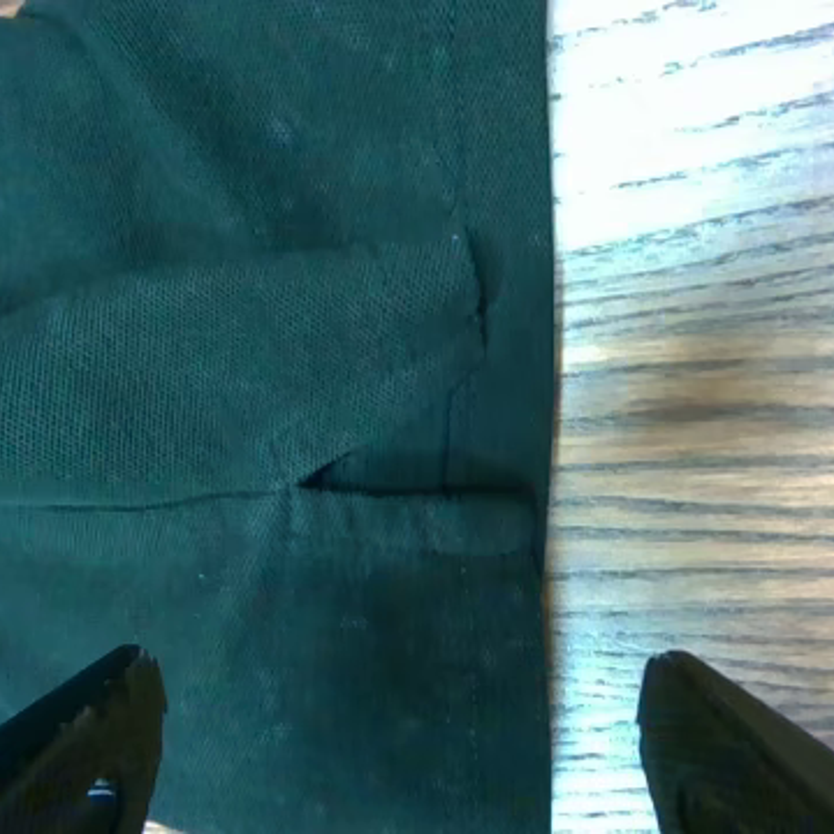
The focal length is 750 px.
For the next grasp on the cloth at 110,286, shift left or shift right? That's left.
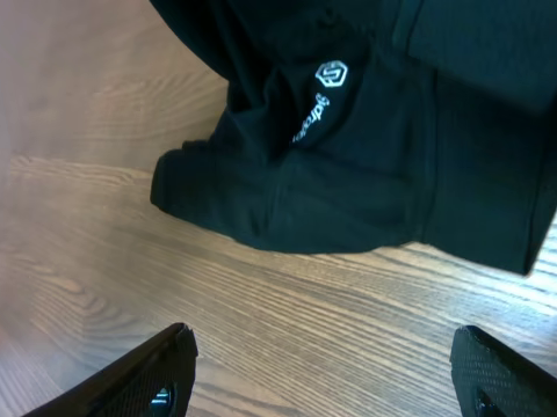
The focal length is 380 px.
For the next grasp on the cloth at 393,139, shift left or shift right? That's right.
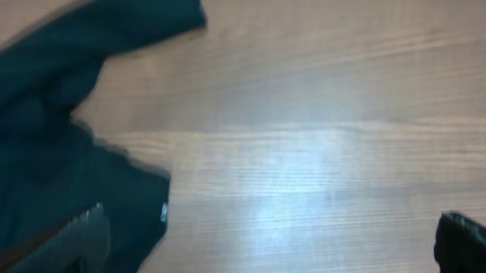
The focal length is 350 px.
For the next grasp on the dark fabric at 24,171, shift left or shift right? That's left.
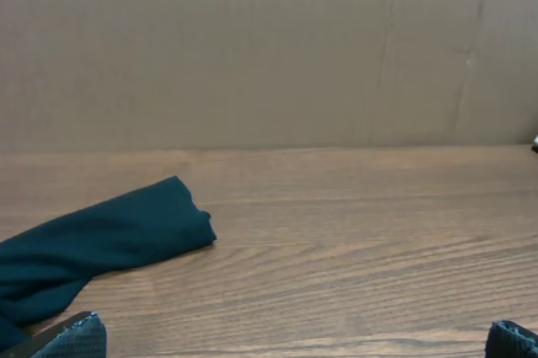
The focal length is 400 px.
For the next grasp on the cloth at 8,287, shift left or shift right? That's left.
